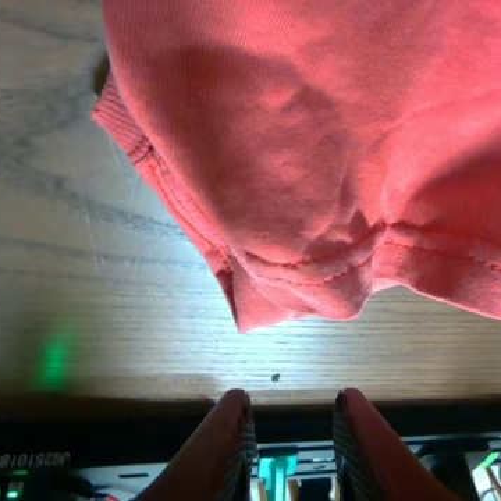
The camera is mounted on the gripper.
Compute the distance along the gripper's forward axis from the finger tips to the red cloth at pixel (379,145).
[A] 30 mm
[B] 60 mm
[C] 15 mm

[B] 60 mm

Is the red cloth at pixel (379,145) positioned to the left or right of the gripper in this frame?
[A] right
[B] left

[A] right

